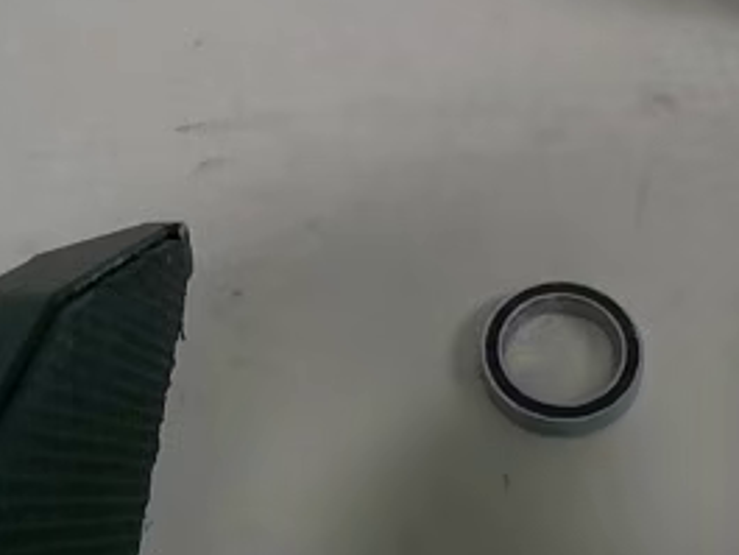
Query: What is the depth separation between the spot at pixel x=634, y=447 and the spot at pixel x=536, y=99, the farther of the two (centimeters)? A rough figure will do. Return JSON.
Result: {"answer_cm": 3}
Query: Is the spot at pixel x=567, y=23 more distant from the camera than 30 cm? Return JSON.
Result: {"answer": false}
Query: distance camera the spot at pixel x=43, y=461
Give it in centimeters. A rough figure will do. Return JSON.
Result: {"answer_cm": 7}
Query: Quick one: the spot at pixel x=486, y=469 or the spot at pixel x=545, y=115, which is farther out from the camera? Return JSON.
Result: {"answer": "spot at pixel x=545, y=115"}
Query: what is distance between the spot at pixel x=634, y=447 and the spot at pixel x=486, y=469
Give it in centimeters. A rough figure will do. Return JSON.
Result: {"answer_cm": 2}
Query: camera to the spot at pixel x=712, y=363 distance pls
Give it in centimeters. A rough figure will do. Return JSON.
Result: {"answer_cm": 13}
